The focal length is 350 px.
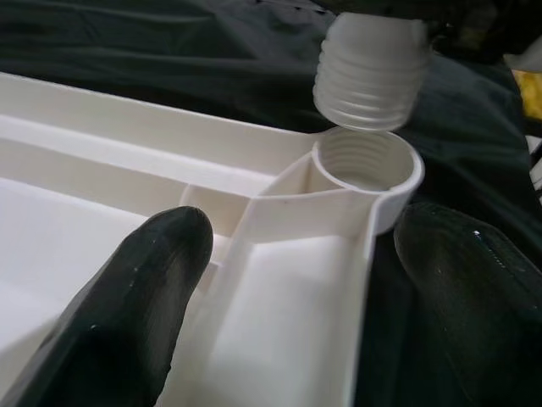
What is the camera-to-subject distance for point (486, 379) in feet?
0.21

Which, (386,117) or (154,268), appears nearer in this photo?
(154,268)

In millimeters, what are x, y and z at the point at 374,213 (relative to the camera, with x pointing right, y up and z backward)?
(45, -3, -155)

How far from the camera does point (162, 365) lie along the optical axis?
0.221 ft

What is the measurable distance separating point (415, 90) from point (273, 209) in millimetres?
85

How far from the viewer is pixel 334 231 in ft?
0.55

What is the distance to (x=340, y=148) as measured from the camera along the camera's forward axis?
19.5 cm

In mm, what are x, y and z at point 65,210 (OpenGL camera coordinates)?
(-117, -2, -191)

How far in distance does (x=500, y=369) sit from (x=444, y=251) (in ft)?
0.08

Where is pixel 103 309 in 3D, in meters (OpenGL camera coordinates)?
(-0.028, -0.017, -0.056)

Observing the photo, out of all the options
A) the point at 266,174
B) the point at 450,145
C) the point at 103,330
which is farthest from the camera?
the point at 450,145

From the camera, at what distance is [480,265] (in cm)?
6.8

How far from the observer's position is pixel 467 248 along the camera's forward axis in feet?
0.23

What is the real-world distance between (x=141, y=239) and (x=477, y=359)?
2.82 inches

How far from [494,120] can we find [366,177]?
0.595 feet

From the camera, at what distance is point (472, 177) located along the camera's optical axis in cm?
23.4

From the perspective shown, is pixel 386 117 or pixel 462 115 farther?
pixel 462 115

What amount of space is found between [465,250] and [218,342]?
9.9 centimetres

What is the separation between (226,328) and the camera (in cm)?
14.0

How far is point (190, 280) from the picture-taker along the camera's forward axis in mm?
85

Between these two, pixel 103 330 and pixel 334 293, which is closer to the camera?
pixel 103 330

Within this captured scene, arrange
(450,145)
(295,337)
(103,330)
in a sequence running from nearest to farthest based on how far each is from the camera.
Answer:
1. (103,330)
2. (295,337)
3. (450,145)

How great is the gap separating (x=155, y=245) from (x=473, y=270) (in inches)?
2.55
